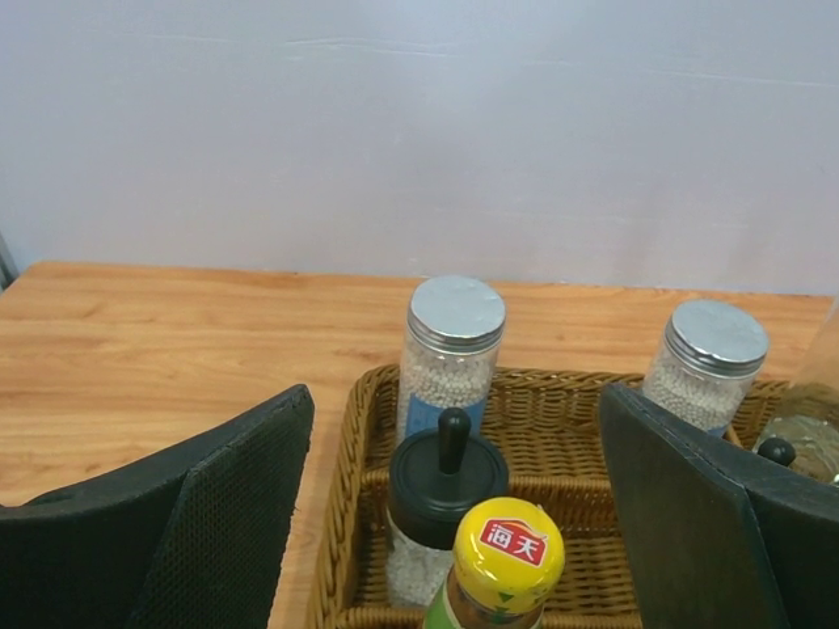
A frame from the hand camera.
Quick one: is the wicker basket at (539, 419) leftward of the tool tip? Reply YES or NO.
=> NO
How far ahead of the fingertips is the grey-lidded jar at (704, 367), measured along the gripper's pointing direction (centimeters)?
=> about 10.8 cm
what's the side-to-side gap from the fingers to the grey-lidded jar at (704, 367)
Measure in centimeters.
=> right by 14.0 cm
